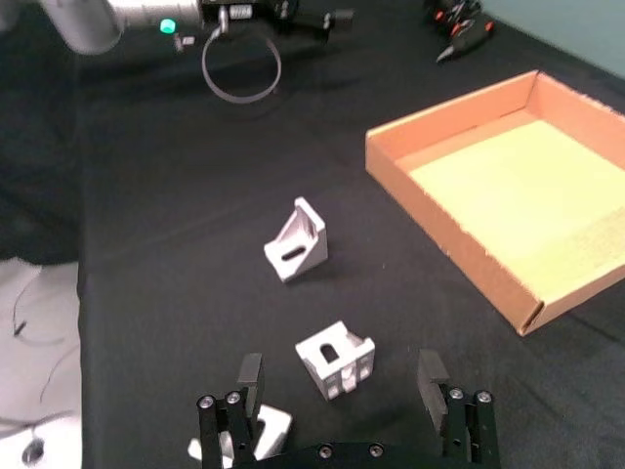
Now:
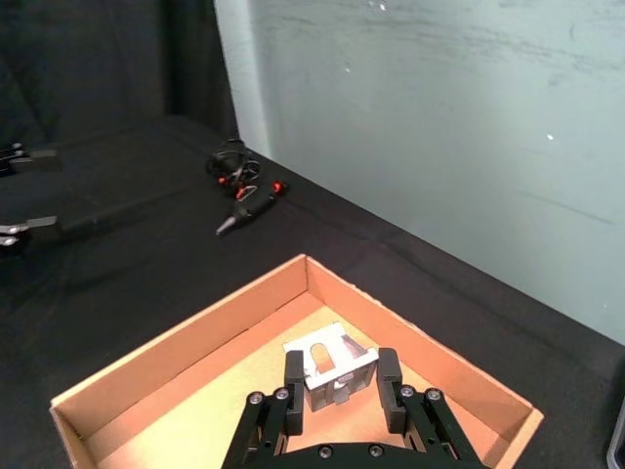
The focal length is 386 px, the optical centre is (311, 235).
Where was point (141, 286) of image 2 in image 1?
[380, 91]
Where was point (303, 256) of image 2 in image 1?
[535, 72]
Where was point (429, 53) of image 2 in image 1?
out of view
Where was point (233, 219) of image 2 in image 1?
[452, 49]
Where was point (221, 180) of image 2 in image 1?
[438, 15]
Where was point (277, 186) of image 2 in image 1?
[489, 26]
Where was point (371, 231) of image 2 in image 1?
[582, 72]
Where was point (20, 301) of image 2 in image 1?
[291, 90]
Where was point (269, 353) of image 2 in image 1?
[496, 142]
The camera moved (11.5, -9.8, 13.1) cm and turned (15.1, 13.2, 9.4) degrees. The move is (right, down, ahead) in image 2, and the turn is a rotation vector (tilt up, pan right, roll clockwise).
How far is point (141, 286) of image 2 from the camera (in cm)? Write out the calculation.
In image 1: (380, 91)
Lens distortion: small
With the camera's turn undone = (380, 91) rotated by (-15.1, -13.2, -9.4) degrees = (274, 198)
Parallax in x = 274 − 141 = 133 px
Pixels from centre = 274 − 311 = -37 px
Depth = (focal length × move right − pixels from centre × move ahead) / parallax = (386 × 11.5 − (-37) × 13.1) / 133 = (4439 − (-484.7)) / 133 = 4923.7 / 133 = 37.0 cm
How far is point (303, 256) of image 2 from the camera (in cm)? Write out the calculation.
In image 1: (535, 72)
Lens distortion: small
With the camera's turn undone = (535, 72) rotated by (-15.1, -13.2, -9.4) degrees = (400, 169)
Parallax in x = 400 − 303 = 97 px
Pixels from centre = 400 − 311 = 89 px
Depth = (focal length × move right − pixels from centre × move ahead) / parallax = (386 × 11.5 − 89 × 13.1) / 97 = (4439 − 1165.9) / 97 = 3273.1 / 97 = 33.7 cm
